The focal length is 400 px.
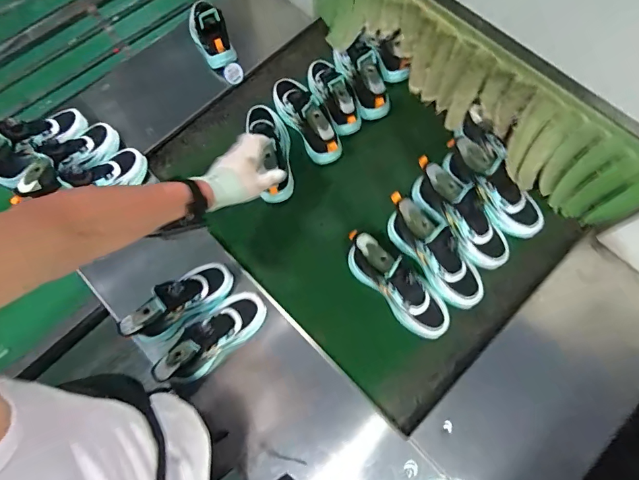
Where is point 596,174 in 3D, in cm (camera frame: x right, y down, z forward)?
(48.2, -11.4, 68.9)

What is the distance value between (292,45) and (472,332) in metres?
0.78

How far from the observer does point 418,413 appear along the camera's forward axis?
0.72 metres

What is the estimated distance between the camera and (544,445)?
0.69 metres

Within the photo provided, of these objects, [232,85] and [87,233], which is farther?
[232,85]

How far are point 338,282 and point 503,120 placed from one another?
444 mm

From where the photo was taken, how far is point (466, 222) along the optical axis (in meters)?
0.75

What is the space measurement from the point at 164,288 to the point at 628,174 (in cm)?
78.0

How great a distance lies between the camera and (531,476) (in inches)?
26.47

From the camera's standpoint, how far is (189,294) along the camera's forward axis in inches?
27.11

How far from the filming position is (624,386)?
0.68 m

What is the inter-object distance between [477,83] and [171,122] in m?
0.67

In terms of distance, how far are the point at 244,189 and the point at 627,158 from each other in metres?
0.61

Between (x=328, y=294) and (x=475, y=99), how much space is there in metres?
0.49

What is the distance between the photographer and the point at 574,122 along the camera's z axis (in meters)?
0.66

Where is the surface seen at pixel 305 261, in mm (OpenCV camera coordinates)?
(-29, 45, 836)

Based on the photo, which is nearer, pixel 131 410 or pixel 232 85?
pixel 131 410

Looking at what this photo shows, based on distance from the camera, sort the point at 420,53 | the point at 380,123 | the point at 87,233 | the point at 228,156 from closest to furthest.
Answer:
the point at 87,233, the point at 228,156, the point at 420,53, the point at 380,123

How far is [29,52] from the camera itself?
3.609 feet

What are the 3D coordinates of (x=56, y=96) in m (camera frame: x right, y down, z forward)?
(-0.721, -0.395, 1.090)

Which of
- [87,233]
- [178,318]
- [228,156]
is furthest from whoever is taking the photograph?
[178,318]

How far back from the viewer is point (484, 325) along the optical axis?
76.2cm

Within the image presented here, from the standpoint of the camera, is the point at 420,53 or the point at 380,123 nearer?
the point at 420,53
